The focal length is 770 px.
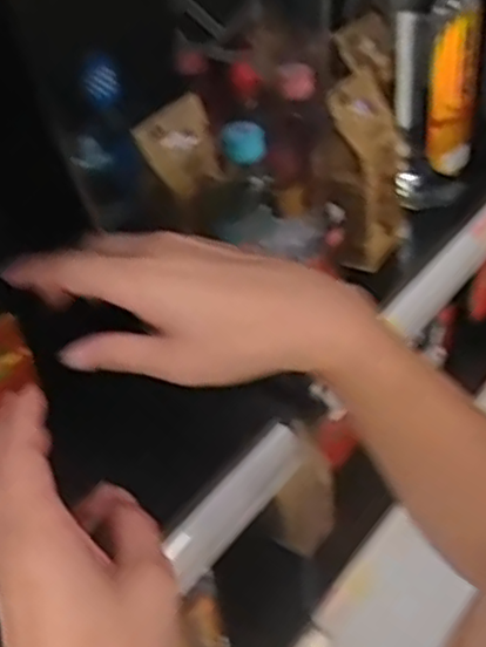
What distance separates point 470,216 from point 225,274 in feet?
1.857

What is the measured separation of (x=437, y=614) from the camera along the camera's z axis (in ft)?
2.451

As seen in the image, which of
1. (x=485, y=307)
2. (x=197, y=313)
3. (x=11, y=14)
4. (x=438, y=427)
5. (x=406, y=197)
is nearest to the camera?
(x=197, y=313)

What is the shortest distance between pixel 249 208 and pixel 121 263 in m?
0.223

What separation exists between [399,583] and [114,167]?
1.556 feet

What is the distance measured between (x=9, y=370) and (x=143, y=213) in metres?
0.187

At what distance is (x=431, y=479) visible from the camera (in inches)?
15.76

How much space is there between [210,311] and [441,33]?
1.430 ft

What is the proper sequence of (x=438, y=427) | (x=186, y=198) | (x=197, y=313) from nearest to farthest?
(x=197, y=313) < (x=438, y=427) < (x=186, y=198)

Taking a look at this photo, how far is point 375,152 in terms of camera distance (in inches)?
24.59

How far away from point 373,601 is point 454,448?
1.330 ft

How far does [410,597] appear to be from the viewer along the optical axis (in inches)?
29.55

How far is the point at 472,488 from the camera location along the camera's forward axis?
0.402 metres

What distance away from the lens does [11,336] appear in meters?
0.532

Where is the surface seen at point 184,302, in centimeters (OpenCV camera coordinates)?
(-2.7, -0.9, 35.1)

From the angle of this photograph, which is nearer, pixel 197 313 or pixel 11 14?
pixel 197 313

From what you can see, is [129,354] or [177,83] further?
[177,83]

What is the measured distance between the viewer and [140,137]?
586 millimetres

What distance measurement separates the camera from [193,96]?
2.006 ft

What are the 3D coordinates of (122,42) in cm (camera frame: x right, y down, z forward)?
(-9.2, -21.4, 60.3)

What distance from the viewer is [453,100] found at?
668 mm

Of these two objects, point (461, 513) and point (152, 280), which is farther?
point (461, 513)

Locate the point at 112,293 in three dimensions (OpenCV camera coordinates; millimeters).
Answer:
(-61, -14, 362)
